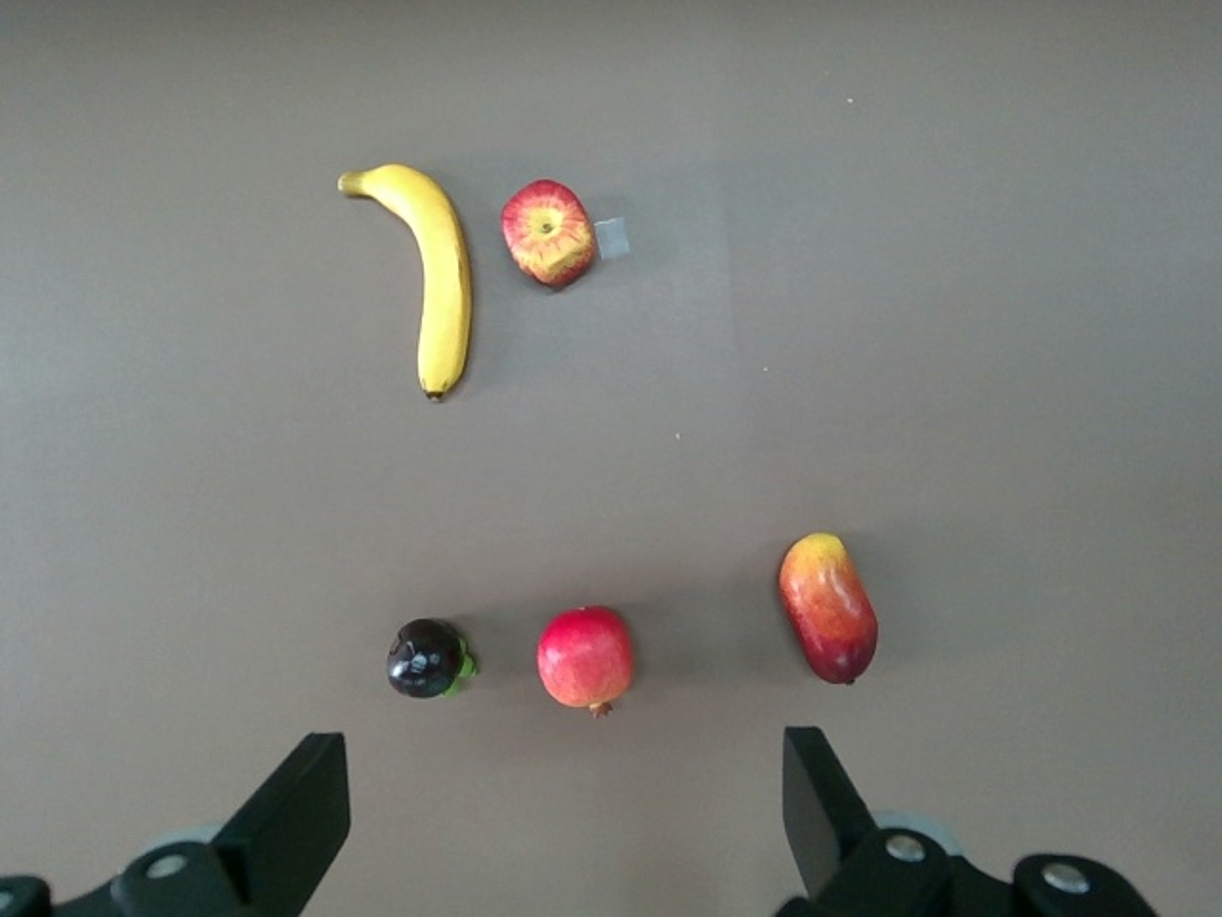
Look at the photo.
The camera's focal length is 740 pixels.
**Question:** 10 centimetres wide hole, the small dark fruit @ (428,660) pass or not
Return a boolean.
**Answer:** true

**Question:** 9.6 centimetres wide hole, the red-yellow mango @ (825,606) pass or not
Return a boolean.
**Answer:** true

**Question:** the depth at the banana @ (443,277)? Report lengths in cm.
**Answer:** 57.0 centimetres

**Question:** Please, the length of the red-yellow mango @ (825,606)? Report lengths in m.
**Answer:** 0.114 metres

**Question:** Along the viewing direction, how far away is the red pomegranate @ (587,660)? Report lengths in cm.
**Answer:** 56.4 centimetres

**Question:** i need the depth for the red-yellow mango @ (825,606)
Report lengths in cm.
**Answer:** 56.9 centimetres

